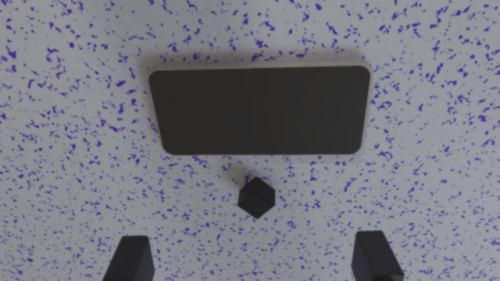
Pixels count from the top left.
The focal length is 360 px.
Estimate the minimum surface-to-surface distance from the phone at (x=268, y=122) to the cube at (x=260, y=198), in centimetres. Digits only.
2.2
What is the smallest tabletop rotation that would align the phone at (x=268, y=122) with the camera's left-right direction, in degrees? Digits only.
3
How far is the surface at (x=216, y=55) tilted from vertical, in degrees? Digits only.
90
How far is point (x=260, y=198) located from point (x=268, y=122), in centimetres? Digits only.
5.8
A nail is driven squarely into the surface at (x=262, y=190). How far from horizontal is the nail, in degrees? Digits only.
0
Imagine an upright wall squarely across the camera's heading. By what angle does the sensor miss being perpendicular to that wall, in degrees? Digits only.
33
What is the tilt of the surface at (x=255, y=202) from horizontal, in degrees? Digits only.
0
